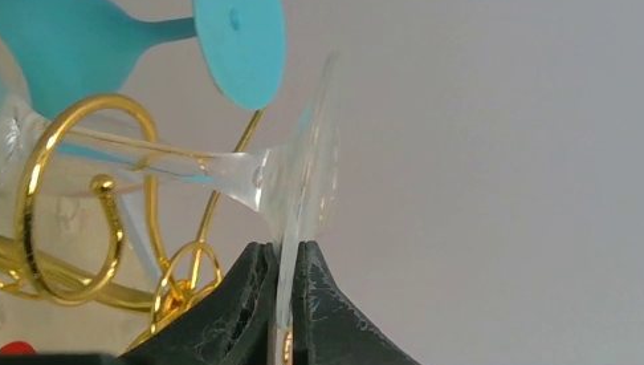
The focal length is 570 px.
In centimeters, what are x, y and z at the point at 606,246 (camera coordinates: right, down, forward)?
(27.6, 6.1, 55.5)

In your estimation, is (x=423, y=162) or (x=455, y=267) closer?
(x=423, y=162)

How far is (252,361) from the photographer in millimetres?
80

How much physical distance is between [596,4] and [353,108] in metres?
0.215

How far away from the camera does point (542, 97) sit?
461mm

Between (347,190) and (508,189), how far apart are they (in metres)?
0.161

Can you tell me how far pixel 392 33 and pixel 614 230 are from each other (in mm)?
285

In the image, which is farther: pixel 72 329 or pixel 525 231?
pixel 72 329

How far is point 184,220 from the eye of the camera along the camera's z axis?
0.725 meters

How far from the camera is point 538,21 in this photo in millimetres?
419

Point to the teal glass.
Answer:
(65, 32)

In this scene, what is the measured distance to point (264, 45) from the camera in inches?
9.84

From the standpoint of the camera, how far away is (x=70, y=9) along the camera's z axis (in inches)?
9.89

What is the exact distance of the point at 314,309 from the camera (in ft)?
0.313

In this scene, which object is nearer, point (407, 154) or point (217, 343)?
point (217, 343)

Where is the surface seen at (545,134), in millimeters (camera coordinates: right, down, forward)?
(190, -41, 485)

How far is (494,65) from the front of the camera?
0.452 m
